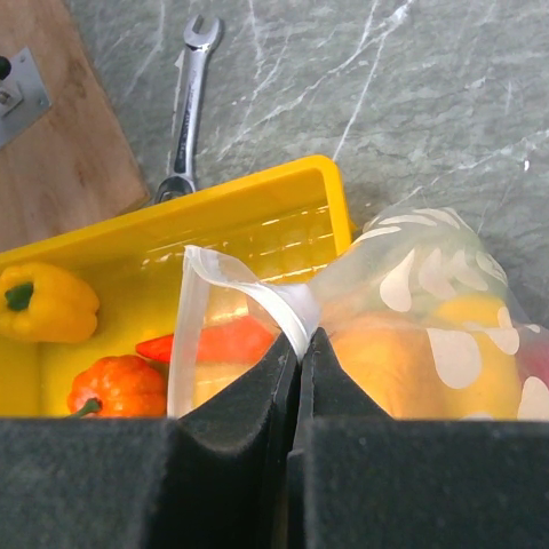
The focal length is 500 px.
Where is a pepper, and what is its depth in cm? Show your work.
Location: (46, 303)
Opposite edges: (41, 341), (50, 264)
Apparent span = √((50 - 41)² + (341 - 264)²) = 78 px
True span ≈ 6.7 cm
Depth = focal length · true span / apparent span = 500 · 6.7 / 78 = 42.9 cm
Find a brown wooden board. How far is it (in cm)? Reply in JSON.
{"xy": [60, 182], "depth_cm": 52.7}
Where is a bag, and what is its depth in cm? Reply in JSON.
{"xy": [444, 351], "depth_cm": 23.7}
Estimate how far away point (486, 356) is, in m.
0.246
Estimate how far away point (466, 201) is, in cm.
39.9
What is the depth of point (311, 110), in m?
0.460
